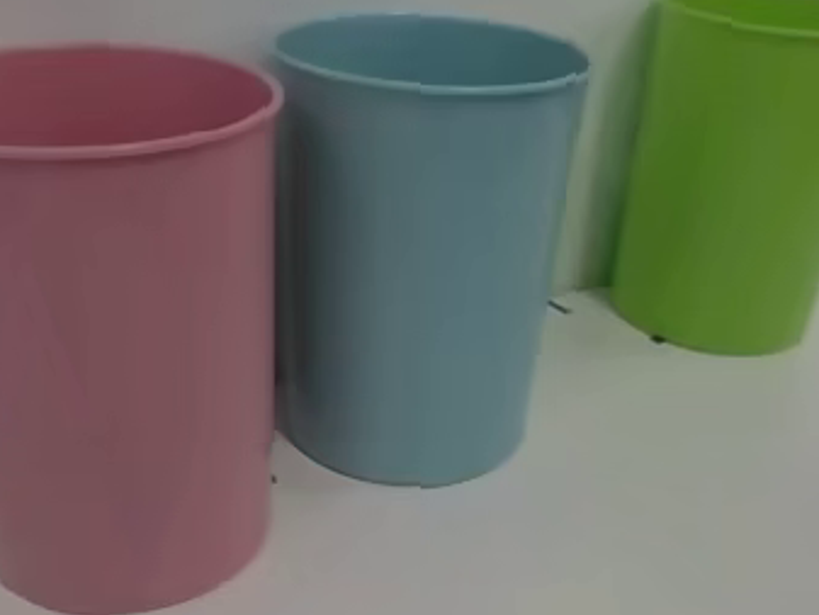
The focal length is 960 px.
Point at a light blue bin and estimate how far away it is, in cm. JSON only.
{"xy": [424, 202], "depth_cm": 44.8}
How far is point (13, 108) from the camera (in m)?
0.445
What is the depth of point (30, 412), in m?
0.385
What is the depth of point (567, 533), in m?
0.513
